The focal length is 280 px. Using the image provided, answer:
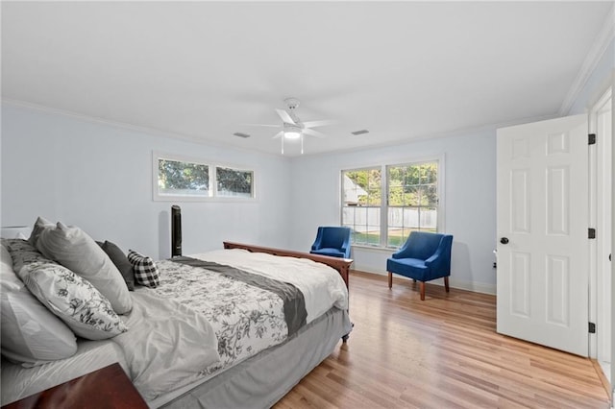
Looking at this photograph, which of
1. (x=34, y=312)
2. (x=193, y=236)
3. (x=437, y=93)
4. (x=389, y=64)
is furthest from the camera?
(x=193, y=236)

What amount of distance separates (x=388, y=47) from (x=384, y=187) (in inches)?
133

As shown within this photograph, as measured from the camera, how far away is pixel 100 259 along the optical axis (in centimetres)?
151

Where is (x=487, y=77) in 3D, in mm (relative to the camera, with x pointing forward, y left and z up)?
(2512, -1628, 1151)

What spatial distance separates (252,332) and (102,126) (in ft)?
11.8

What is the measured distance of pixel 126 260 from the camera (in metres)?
2.07

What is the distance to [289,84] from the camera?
262 centimetres

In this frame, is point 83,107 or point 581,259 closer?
point 581,259

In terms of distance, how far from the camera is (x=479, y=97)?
9.80 ft

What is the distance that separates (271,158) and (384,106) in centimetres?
330

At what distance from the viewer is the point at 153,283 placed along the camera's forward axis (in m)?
2.08

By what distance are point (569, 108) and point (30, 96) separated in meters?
5.87

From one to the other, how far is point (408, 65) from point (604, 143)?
68.2 inches

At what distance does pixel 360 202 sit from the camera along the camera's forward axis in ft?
18.3

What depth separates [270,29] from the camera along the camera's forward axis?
1.84m

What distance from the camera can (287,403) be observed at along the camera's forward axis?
1863 millimetres

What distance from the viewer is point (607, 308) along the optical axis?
2250mm

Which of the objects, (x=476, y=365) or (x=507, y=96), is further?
(x=507, y=96)

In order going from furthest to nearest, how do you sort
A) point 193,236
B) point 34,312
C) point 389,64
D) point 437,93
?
point 193,236
point 437,93
point 389,64
point 34,312

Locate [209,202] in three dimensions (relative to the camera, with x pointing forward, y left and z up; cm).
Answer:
(487, 173, 4)

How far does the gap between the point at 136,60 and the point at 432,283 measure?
4811mm

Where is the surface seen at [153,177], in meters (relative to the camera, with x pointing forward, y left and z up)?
(4.15, 2.30, 0.41)
